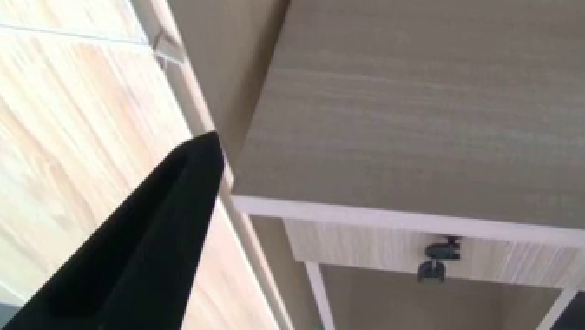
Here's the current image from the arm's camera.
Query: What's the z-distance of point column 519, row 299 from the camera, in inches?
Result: 31.2
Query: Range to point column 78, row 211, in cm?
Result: 64.6
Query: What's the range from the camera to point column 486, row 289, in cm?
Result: 97.6
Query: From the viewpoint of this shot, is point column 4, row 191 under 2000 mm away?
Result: Yep
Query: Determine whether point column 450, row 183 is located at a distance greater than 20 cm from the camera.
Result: Yep
